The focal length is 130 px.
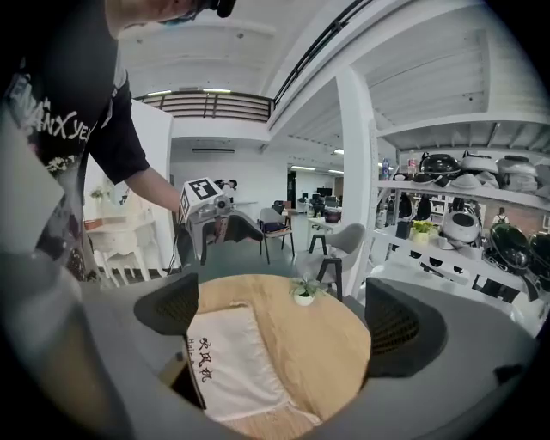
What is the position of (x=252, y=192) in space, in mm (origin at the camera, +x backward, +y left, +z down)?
(-4151, 815, -777)

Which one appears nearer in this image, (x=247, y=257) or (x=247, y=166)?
(x=247, y=257)

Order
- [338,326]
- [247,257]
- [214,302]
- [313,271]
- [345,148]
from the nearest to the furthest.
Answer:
[338,326], [214,302], [313,271], [345,148], [247,257]

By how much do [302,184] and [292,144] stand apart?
1974mm

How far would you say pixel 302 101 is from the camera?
1.504 m

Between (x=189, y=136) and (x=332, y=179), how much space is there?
5.367 m

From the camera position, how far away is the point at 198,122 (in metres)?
2.266

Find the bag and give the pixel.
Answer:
(228, 362)

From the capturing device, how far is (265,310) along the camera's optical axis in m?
0.324

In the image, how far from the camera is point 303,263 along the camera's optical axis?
3.565 feet

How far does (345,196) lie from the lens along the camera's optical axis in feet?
3.667

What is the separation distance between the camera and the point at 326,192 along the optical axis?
17.634ft

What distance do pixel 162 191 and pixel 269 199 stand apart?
418.1cm

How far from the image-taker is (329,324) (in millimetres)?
267

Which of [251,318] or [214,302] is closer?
[251,318]

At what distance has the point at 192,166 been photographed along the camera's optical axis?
3.314 metres

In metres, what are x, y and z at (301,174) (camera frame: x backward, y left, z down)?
(-5.209, -0.982, -1.735)

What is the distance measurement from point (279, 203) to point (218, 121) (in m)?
2.714
